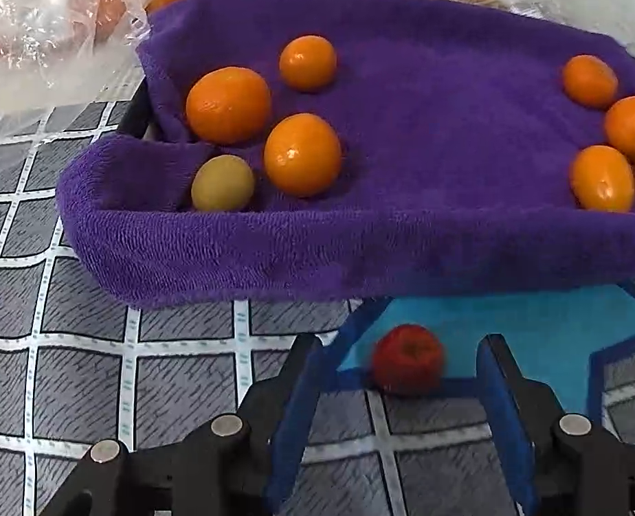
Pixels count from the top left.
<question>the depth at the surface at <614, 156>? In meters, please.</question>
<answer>~0.159 meters</answer>
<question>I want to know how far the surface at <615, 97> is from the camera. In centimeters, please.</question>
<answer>~22.0 centimeters</answer>
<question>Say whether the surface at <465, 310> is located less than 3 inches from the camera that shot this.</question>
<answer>no</answer>
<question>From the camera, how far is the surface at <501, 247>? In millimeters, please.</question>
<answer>~132 millimeters</answer>
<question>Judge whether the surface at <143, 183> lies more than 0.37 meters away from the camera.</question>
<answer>no</answer>
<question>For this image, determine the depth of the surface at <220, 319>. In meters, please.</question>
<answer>~0.146 meters</answer>
